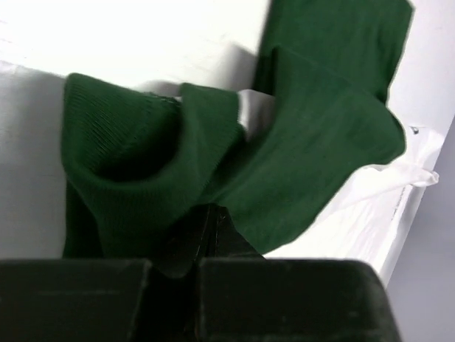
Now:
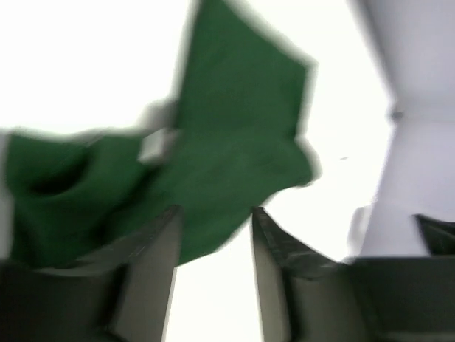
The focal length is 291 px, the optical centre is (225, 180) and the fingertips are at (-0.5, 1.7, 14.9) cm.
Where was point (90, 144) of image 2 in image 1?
[181, 96]
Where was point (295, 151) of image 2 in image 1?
[394, 119]
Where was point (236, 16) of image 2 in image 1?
out of view
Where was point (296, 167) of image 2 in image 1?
[387, 139]
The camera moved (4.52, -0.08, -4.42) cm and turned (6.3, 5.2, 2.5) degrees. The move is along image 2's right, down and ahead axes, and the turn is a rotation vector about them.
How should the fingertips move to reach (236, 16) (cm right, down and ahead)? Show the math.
In image 1: out of view, so can't triangulate
Depth by eye ≈ 22.1 cm
Right of the camera ≈ 0.9 cm
Down from the camera ≈ -12.6 cm
Offset = (right, down, depth) - fingertips = (0.9, -12.6, 22.1) - (-0.5, 1.7, 14.9) = (1.4, -14.3, 7.2) cm
Is that point where the fingertips would close? no
